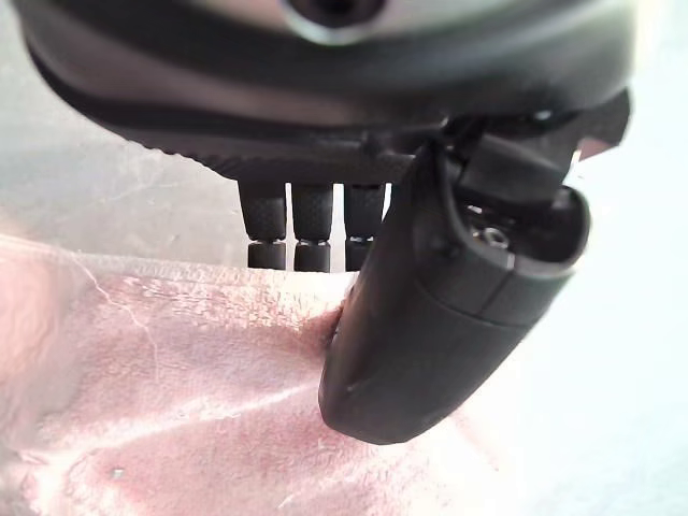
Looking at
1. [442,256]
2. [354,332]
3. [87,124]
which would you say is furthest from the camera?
[87,124]

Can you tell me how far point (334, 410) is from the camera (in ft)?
0.272

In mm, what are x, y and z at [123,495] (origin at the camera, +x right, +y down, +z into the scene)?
(-96, 97, 139)

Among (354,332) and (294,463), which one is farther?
(294,463)

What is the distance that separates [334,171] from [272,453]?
0.118 m

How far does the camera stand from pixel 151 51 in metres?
0.042

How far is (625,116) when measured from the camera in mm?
47

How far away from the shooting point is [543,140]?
0.154 ft

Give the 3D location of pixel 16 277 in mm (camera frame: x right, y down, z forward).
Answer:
(-144, 4, 141)

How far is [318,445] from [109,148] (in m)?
0.220

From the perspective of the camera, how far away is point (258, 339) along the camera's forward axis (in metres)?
0.129

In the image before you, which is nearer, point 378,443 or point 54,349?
point 378,443

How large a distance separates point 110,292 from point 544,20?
163 millimetres

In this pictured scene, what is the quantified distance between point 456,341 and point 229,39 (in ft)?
0.178

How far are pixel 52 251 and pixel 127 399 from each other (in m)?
0.081

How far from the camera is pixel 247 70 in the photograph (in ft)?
0.140

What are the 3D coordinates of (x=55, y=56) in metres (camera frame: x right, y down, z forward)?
(-0.043, -0.032, 0.047)

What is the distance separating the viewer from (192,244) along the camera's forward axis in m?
0.220

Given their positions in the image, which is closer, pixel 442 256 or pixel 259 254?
pixel 442 256

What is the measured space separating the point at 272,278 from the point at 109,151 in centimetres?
16.9

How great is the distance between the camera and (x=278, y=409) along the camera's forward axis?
0.447 feet

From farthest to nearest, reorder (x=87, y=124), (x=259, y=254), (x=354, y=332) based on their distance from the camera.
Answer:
(x=87, y=124) > (x=259, y=254) > (x=354, y=332)

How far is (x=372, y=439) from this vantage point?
81 mm
